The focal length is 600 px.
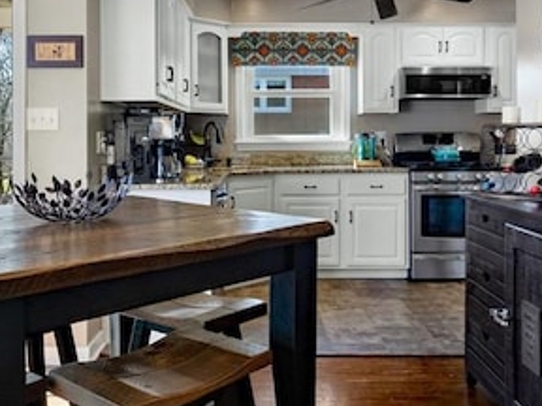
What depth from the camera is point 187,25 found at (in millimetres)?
4635

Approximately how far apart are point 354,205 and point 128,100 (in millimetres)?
2158

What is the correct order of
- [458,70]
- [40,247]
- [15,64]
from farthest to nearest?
[458,70], [15,64], [40,247]

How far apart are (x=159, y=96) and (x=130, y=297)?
96.0 inches

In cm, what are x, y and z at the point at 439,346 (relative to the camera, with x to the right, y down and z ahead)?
(93, 79, 341)

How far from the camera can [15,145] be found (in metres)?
3.08

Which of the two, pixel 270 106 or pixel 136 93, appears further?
pixel 270 106

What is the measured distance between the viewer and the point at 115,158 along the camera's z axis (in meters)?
3.69

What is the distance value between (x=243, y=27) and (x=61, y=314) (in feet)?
14.7

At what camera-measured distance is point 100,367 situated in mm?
1384

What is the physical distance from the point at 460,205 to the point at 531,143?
1.71 m

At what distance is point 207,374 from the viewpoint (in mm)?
1352

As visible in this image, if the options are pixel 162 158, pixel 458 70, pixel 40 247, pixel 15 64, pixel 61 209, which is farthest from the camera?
pixel 458 70

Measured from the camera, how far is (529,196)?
252 centimetres

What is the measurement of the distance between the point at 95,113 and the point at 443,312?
2557mm

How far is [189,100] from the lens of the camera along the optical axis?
15.1ft

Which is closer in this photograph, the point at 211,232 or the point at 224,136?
the point at 211,232

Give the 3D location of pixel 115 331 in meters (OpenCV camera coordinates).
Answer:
(-0.57, 0.47, 2.24)

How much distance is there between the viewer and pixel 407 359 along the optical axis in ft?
10.6

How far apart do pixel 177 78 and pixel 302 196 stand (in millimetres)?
1417

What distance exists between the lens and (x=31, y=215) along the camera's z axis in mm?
1734

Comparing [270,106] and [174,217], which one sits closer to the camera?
[174,217]

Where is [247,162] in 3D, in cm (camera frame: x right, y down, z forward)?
(-22, -38, 543)
